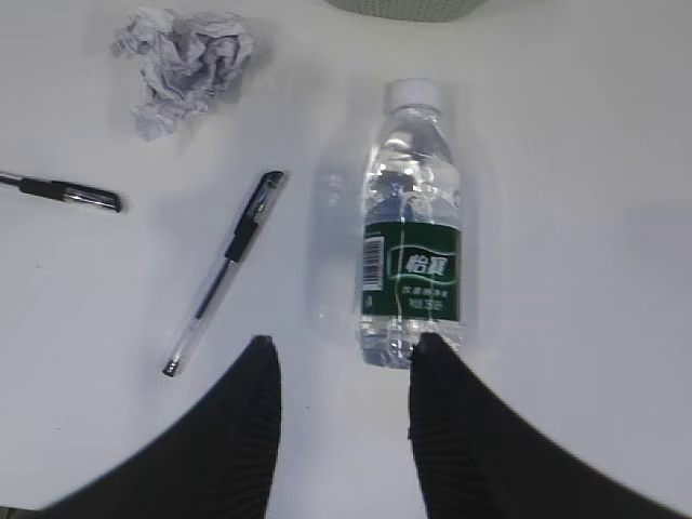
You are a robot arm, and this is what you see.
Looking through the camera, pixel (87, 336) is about 348 millimetres away.
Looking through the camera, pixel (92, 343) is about 348 millimetres away.
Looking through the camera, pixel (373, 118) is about 374 millimetres away.
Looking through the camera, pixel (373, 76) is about 380 millimetres away.
